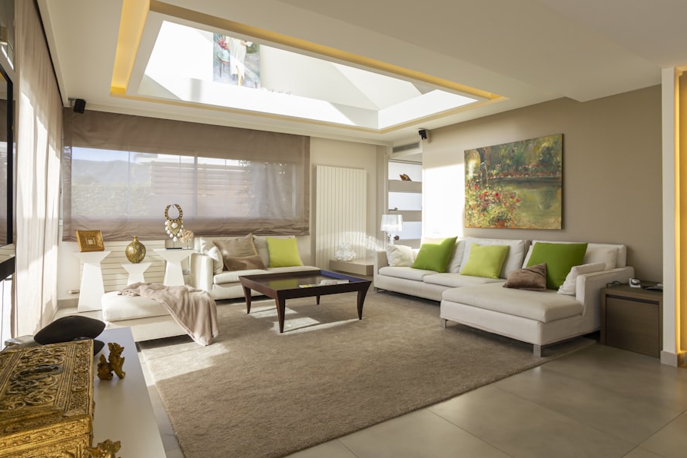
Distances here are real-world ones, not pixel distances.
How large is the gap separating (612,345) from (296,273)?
3464 millimetres

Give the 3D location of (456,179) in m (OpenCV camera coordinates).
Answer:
(1.72, -0.76, 6.45)

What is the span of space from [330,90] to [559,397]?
18.1 feet

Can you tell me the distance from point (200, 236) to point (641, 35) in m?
5.62

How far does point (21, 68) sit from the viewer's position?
2370 mm

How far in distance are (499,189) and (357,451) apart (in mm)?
4467

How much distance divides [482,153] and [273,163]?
3268 millimetres

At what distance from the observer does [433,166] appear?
6840 mm

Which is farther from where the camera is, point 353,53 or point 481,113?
point 481,113

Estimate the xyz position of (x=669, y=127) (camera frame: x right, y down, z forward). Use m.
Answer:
(2.62, -0.82, 3.43)

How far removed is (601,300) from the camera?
13.1ft

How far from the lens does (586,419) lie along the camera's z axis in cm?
248

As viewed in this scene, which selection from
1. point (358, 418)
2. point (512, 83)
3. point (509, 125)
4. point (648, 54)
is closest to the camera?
point (358, 418)

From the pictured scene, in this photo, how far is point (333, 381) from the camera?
298 centimetres

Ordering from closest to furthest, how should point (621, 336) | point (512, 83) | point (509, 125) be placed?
point (621, 336), point (512, 83), point (509, 125)

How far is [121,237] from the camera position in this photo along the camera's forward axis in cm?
577

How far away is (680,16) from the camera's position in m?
2.66

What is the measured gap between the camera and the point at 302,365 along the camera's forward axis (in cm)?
330

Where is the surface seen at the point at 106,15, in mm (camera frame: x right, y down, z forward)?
(-1721, -1548, 3021)

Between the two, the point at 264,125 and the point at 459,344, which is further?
the point at 264,125

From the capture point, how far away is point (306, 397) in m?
2.72

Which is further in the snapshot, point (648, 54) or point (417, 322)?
point (417, 322)

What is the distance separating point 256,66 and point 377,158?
2951mm
